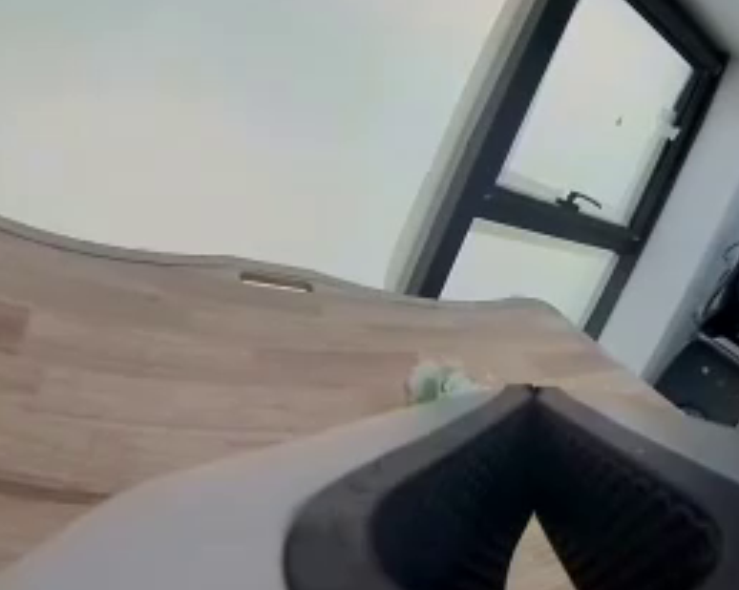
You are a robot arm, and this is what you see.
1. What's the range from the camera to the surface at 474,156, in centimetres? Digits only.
105.0
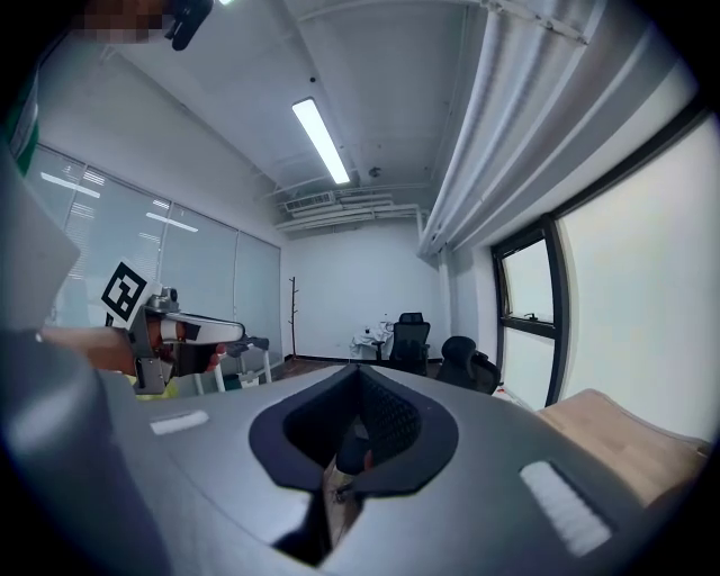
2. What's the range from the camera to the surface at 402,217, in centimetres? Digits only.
304.5
